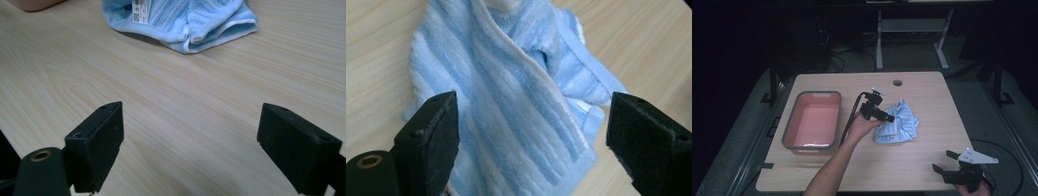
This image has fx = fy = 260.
**Question:** Depth to point x=620, y=14, please. (Unit: centimeters)
**Answer:** Roughly 29.2 centimetres from the viewpoint.

**Question:** How much is the distance from point x=489, y=58 to the crumpled light-blue striped towel near x=515, y=99? (Unit: centimeters)
**Answer:** My estimate is 3.1 centimetres.

**Question:** Check if point x=653, y=103 is closer to camera than point x=509, y=182.
**Answer:** no

**Question:** Depth of the crumpled light-blue striped towel near x=515, y=99 from the viewer? (Unit: centimeters)
**Answer:** Looks like 14.8 centimetres.

**Question:** I'd like the distance from the camera to point x=528, y=183. (Unit: centimeters)
**Answer:** I'd estimate 13.9 centimetres.

**Question:** Could you estimate how far point x=489, y=58 is from the camera? (Unit: centimeters)
**Answer:** Looks like 15.8 centimetres.

**Question:** If I drew a straight line from point x=620, y=14 to point x=467, y=114, how long would it be? (Unit: centimeters)
**Answer:** Roughly 22.1 centimetres.

**Question:** Distance of point x=467, y=114 from the lens? (Unit: centimeters)
**Answer:** Its depth is about 16.3 centimetres.

